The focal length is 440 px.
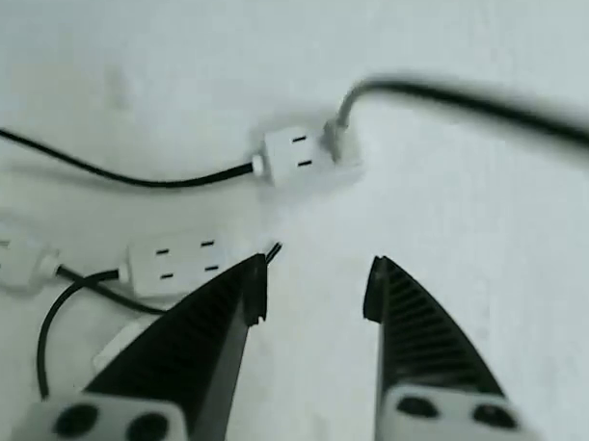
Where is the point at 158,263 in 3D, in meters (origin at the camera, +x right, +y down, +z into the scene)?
(-0.065, 0.021, 0.209)

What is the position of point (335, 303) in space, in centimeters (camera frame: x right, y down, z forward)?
(2.0, 4.1, 21.8)

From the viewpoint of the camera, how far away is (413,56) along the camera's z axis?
0.223 meters

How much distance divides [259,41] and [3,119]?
0.148 m

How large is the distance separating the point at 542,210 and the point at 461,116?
0.195 ft

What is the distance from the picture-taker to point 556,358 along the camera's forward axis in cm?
20.9

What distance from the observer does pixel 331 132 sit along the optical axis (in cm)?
20.0

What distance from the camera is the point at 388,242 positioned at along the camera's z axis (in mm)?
218

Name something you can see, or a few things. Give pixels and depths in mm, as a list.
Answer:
- socket [294,155]: 206 mm

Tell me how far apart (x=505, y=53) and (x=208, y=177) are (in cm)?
16.2

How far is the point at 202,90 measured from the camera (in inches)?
9.07

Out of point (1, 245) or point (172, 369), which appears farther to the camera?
point (1, 245)

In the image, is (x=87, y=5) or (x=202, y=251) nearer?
(x=202, y=251)

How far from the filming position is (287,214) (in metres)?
0.223

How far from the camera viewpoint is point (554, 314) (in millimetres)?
210

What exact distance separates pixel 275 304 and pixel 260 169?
0.068m

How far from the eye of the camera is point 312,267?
0.722 ft
